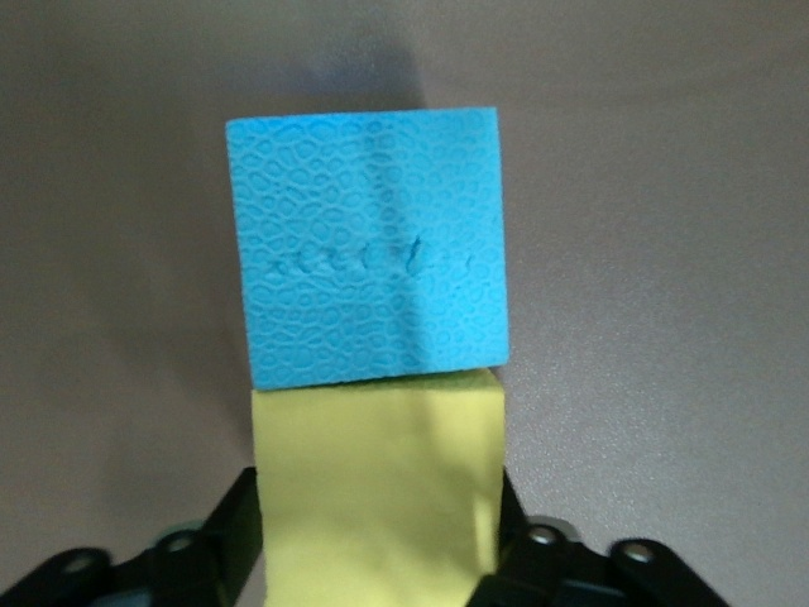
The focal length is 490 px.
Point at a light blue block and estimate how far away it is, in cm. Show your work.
Pixel: (369, 214)
Endpoints: (360, 112), (383, 375)
Apparent size = √((383 − 360)² + (375 − 112)²) = 264 px
True size ≈ 5.9 cm
Distance = focal length × true size / apparent size = 490 × 5.9 / 264 = 11.0 cm
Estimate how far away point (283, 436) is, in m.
0.12
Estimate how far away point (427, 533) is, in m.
0.12
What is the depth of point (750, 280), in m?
0.17
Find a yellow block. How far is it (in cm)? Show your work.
Pixel: (381, 473)
Endpoints: (261, 502), (501, 486)
Apparent size = √((501 − 261)² + (502 − 486)²) = 241 px
True size ≈ 5.8 cm
Distance = focal length × true size / apparent size = 490 × 5.8 / 241 = 11.8 cm
